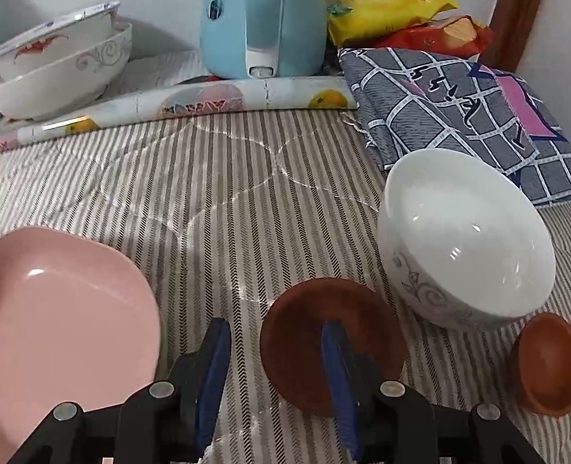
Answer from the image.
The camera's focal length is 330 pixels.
Q: which of the folded checked cloth @ <463, 109> and the striped quilt @ <228, 205> does the camera see from farther away
Answer in JSON.
A: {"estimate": "folded checked cloth"}
Q: Please report the distance between the lens and the brown wooden bowl @ <303, 327>. (in cm) Answer in JSON.
A: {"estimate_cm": 16.5}
Q: What's the depth to the pink plate @ <50, 333>, in cm? Answer in JSON.
A: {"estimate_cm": 15.5}
Q: For this photo, is the point at <367, 46> or the large white bowl @ <468, 242> closer to the camera? Answer in JSON.
A: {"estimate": "large white bowl @ <468, 242>"}
